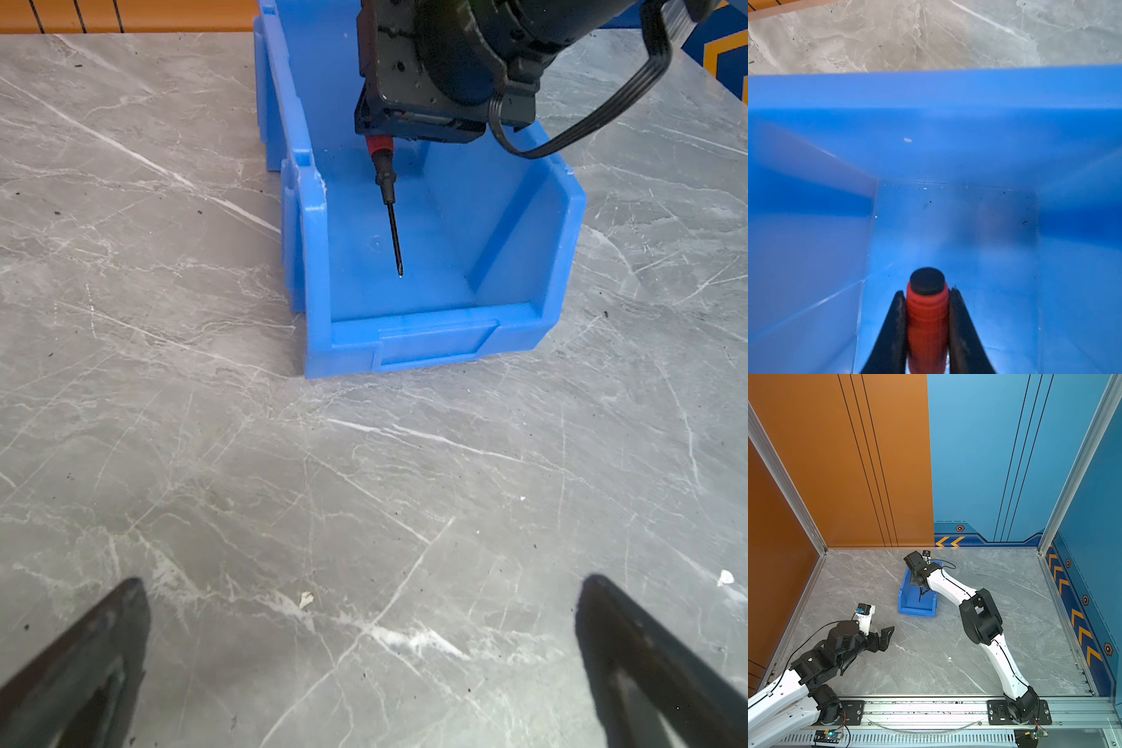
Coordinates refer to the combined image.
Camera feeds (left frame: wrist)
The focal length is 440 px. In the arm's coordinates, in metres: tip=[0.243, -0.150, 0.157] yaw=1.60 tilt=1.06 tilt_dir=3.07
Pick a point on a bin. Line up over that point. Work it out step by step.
Bin: at (433, 349)
Where the gripper would land: (316, 639)
Error right in the image ≈ 0.058 m
Error up in the image ≈ 0.136 m
Image right, in the arm's axes = (cos(yaw), sin(yaw)) = (cos(1.60), sin(1.60)) = (-0.029, 1.000)
Image up, in the arm's axes = (-sin(yaw), cos(yaw)) = (-1.000, -0.029)
Move = error right * image right + error up * image up = 0.058 * (-0.029, 1.000) + 0.136 * (-1.000, -0.029) = (-0.138, 0.054) m
Target = tip + move = (0.243, -0.150) + (-0.138, 0.054) = (0.105, -0.096) m
Distance to move = sqrt((-0.138)^2 + 0.054^2) = 0.148 m
Already lined up (within 0.02 m)? 0.148 >= 0.02, so no
